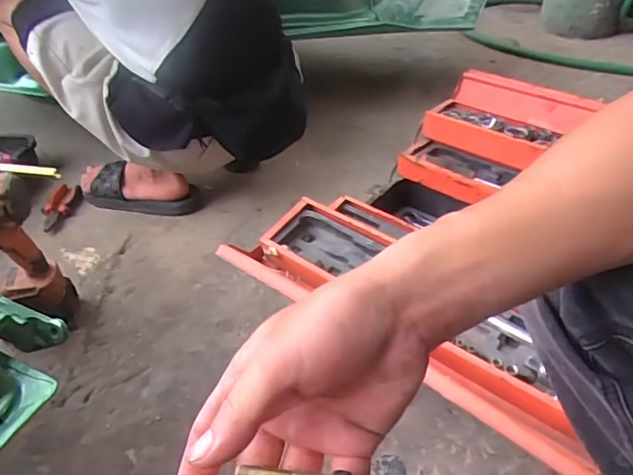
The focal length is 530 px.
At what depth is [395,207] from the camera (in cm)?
100.1

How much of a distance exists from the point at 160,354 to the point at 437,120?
614 mm

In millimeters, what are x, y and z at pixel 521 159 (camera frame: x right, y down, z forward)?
(343, -131, 889)

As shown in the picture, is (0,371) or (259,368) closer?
(259,368)

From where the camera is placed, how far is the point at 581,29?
1.848 metres

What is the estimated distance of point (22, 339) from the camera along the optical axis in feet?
1.834

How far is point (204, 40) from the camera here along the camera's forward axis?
794 millimetres

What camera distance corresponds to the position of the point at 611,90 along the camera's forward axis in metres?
1.591

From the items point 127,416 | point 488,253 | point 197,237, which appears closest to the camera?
point 488,253

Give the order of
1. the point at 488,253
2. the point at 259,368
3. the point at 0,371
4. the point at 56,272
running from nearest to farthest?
the point at 259,368, the point at 488,253, the point at 0,371, the point at 56,272

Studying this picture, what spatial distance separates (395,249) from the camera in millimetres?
274

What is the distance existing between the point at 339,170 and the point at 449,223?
90.2cm

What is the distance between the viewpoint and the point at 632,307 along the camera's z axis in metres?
0.333

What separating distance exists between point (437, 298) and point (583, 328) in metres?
0.141

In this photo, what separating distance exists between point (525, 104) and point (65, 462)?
0.924 m

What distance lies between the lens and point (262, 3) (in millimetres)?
942

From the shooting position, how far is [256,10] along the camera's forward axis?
90.1cm

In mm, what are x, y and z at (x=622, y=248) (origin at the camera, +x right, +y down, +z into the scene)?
(164, 6, 285)

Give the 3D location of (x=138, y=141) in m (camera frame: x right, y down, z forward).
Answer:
(-0.293, -0.159, 0.876)

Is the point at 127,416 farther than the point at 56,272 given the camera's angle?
No

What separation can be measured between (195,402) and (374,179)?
0.621 m

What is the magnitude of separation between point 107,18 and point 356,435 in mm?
799
